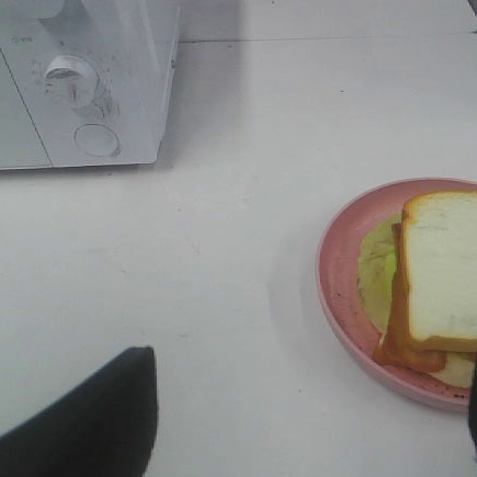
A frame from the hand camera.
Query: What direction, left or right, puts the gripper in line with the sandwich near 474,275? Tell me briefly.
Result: Looks like right.
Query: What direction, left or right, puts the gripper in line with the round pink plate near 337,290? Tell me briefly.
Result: Looks like right.
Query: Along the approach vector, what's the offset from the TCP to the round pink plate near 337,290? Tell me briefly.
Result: Close to 11.1 inches.
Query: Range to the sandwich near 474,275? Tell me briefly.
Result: Somewhere near 15.1 inches.
